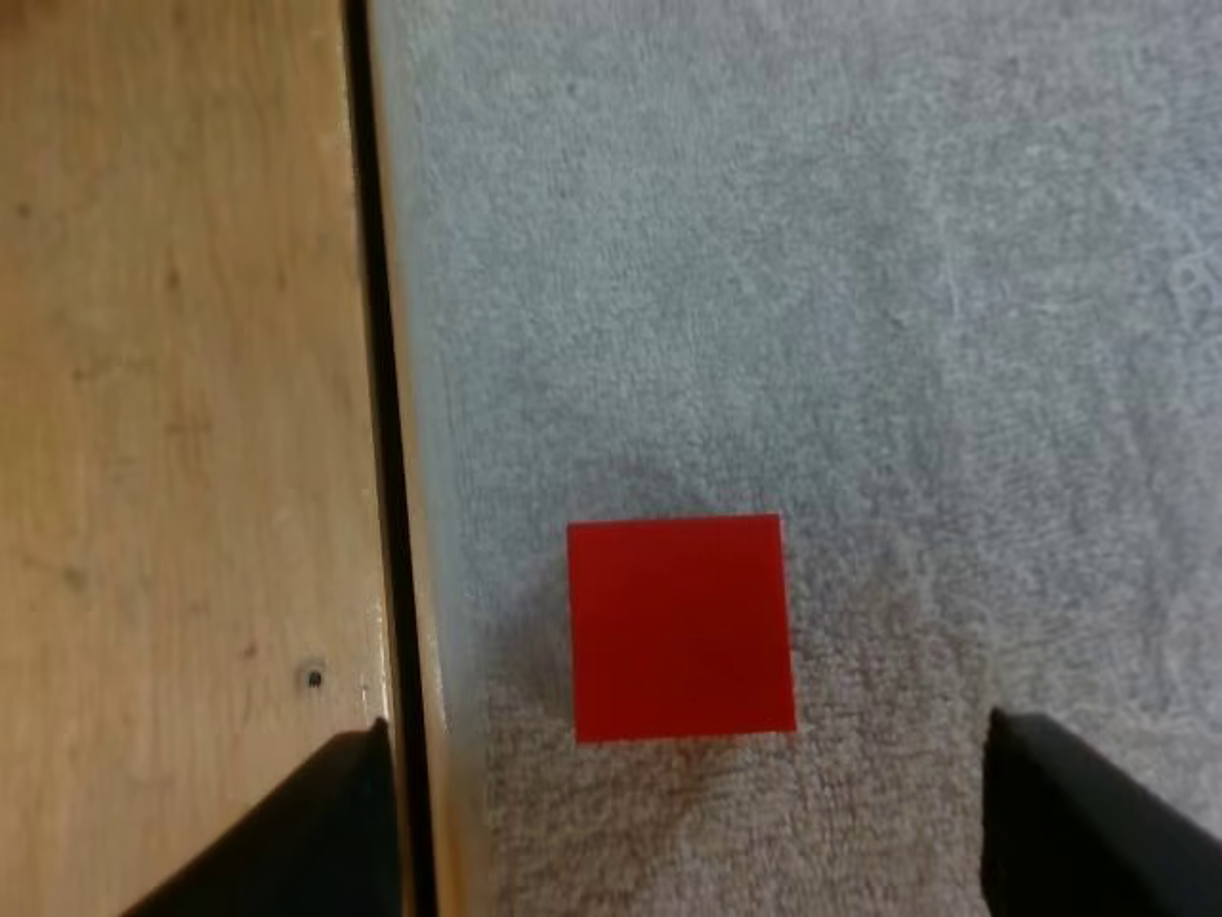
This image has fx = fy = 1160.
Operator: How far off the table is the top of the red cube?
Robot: 4.1 centimetres.
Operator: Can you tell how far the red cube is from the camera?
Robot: 20.3 centimetres.
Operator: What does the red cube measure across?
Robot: 3.8 centimetres.
